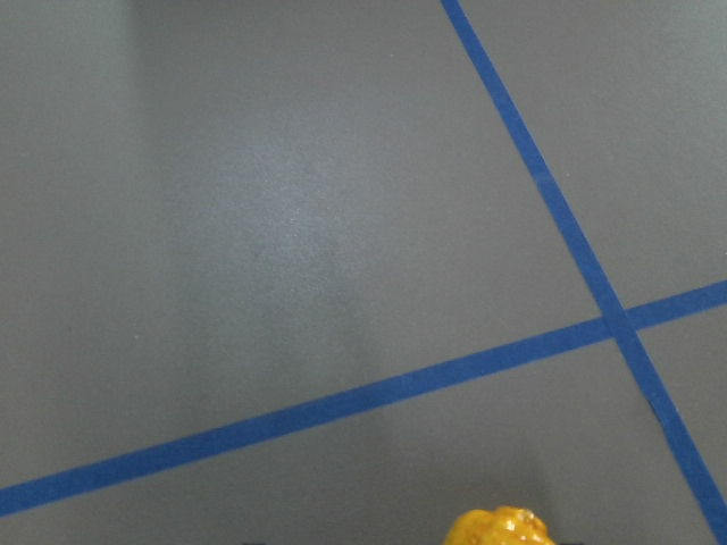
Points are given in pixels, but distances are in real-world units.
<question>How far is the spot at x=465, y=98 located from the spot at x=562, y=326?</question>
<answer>0.132m.</answer>
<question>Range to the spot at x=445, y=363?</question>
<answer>0.217m.</answer>
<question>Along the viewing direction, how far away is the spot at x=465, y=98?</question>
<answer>0.280m.</answer>
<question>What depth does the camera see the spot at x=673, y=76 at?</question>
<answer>0.287m.</answer>
